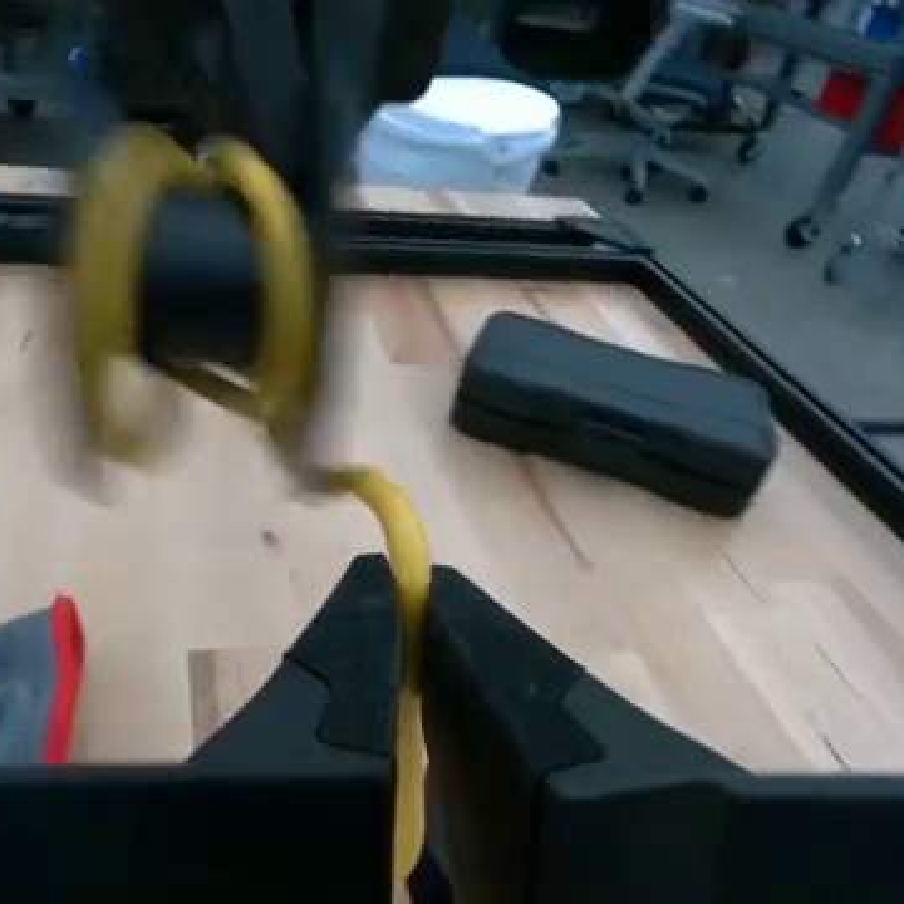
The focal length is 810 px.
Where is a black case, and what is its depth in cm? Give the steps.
Position in the image: (616, 413)
Edge pixels: (466, 362), (772, 461)
Span in the image = √((772 - 466)² + (461 - 362)²) = 322 px
Actual span ≈ 15.2 cm
Distance from the camera = focal length × actual span / span in the image = 810 × 15.2 / 322 = 38.2 cm
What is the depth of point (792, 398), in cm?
47.4
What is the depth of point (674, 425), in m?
0.39
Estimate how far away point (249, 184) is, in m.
0.11
